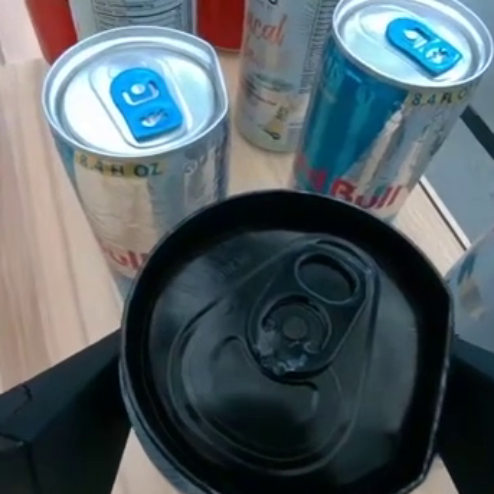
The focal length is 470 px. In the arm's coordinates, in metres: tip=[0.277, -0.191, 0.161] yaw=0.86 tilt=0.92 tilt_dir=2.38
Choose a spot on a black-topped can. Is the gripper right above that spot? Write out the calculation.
Black-topped can: at (281, 339)
Going straight down, the gripper lands at: (281, 341)
Gap right in the picture ~ -0.004 m
Gap up in the picture ~ -0.011 m
Picture right, in the arm's axes = (cos(yaw), sin(yaw)) = (cos(0.86), sin(0.86)) = (0.652, 0.758)
Picture up, in the arm's axes = (-sin(yaw), cos(yaw)) = (-0.758, 0.652)
Move = gap right * picture right + gap up * picture up = -0.004 * (0.652, 0.758) + (-0.011) * (-0.758, 0.652) = (0.006, -0.010) m
New position = tip + move = (0.277, -0.191) + (0.006, -0.010) = (0.283, -0.201) m
Distance to move = sqrt(0.006**2 + (-0.010)**2) = 0.012 m
Lined up (within 0.02 m)? 0.012 < 0.02, so yes
